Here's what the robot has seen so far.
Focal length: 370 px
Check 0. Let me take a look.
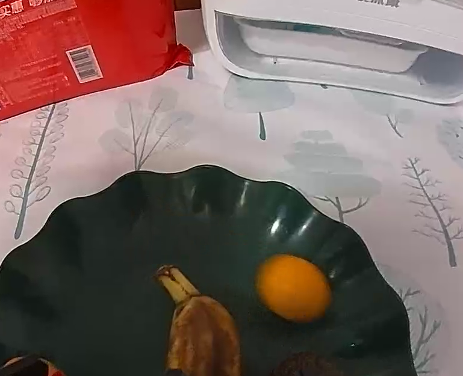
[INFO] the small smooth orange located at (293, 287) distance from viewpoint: 16.3 cm
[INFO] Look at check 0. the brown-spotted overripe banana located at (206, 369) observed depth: 13.7 cm
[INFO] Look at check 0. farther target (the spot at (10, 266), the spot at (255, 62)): the spot at (255, 62)
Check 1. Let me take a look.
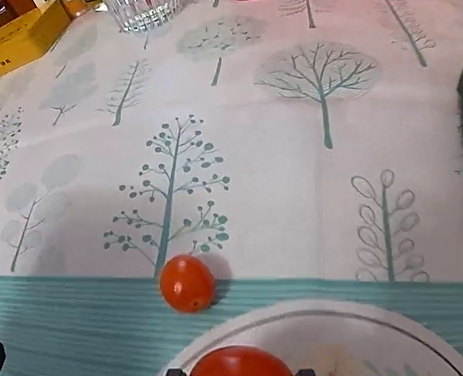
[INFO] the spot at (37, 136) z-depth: 32.3 cm
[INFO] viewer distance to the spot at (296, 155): 22.9 cm
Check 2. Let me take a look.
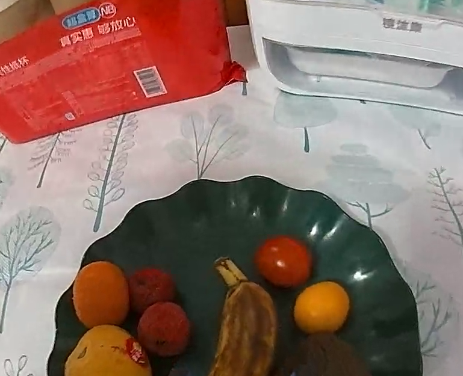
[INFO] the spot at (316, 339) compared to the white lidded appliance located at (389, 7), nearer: the spot at (316, 339)
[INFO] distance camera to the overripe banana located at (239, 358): 17.9 cm
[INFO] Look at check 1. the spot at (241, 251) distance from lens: 19.8 cm
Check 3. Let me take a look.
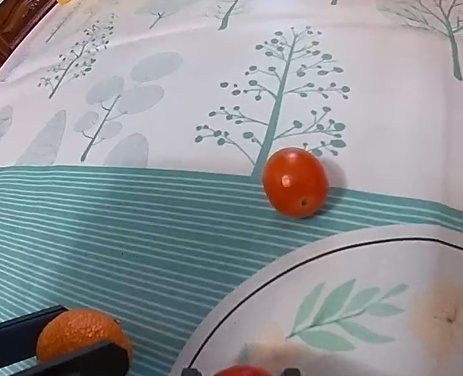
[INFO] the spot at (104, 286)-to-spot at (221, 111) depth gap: 3.7 cm
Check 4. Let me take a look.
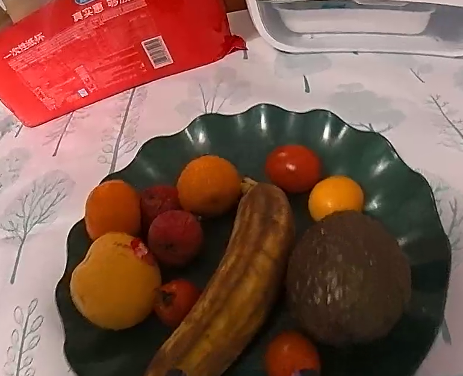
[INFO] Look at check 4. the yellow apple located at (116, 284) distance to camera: 18.1 cm
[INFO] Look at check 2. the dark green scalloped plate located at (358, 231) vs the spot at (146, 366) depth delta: 4.2 cm
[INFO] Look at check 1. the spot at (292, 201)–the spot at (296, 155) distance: 3.5 cm
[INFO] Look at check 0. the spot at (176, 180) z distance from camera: 22.1 cm
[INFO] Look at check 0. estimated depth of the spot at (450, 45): 23.9 cm
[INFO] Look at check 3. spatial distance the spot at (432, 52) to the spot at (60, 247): 25.3 cm
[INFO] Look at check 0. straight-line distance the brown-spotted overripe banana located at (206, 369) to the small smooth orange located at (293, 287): 5.5 cm
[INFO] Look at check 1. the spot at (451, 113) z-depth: 22.4 cm
